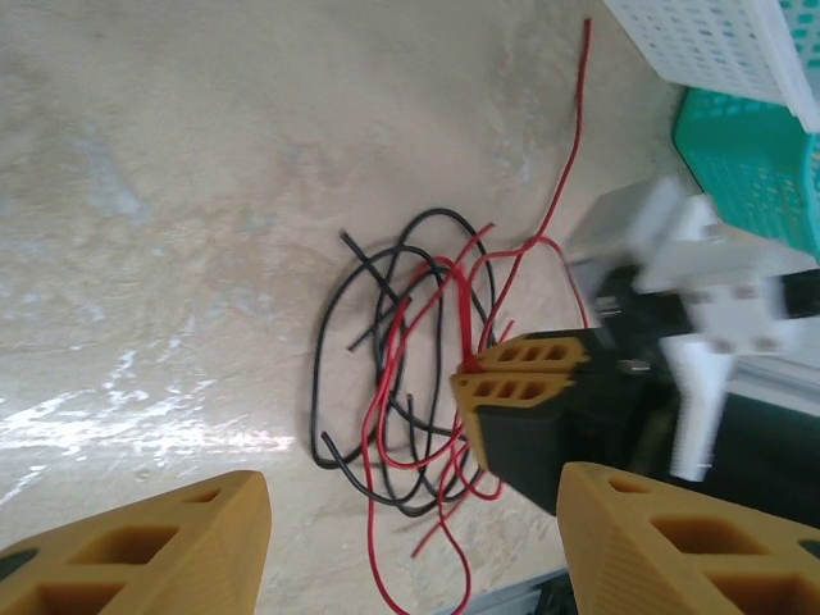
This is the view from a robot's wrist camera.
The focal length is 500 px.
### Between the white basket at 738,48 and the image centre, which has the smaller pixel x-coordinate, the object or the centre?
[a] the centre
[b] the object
a

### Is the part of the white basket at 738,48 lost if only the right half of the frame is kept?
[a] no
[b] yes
a

